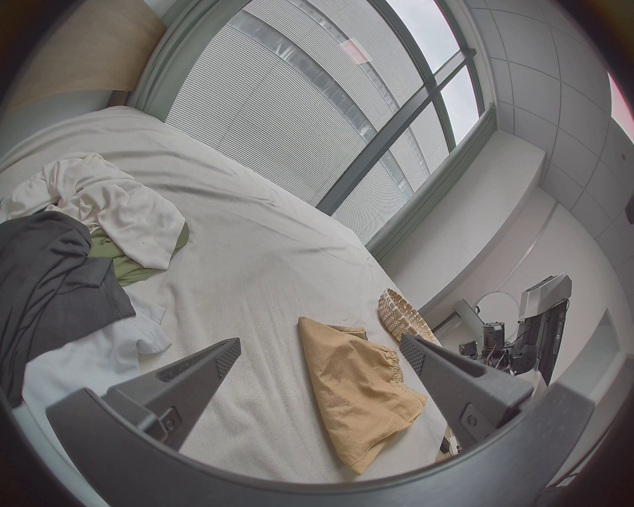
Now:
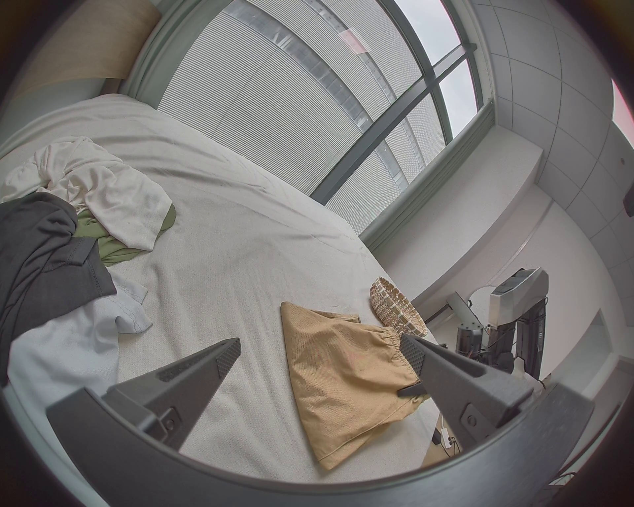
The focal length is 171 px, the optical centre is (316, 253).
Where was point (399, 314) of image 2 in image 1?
[408, 325]
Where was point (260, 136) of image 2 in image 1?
[266, 148]
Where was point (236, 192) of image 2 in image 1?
[245, 207]
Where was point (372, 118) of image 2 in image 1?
[376, 127]
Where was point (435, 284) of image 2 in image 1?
[442, 292]
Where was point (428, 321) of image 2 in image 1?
[436, 329]
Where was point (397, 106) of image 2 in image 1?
[401, 116]
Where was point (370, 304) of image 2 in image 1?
[378, 316]
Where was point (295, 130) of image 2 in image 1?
[300, 142]
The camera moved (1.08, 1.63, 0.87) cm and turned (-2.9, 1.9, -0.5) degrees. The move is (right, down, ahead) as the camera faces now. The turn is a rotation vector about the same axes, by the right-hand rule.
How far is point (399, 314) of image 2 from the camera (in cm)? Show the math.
Same point in image 1: (408, 325)
Lens distortion: too large to triangulate
Depth by eye ≈ 46.1 cm
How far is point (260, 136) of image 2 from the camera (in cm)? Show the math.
Same point in image 1: (266, 148)
Lens distortion: too large to triangulate
Depth by eye ≈ 97.0 cm
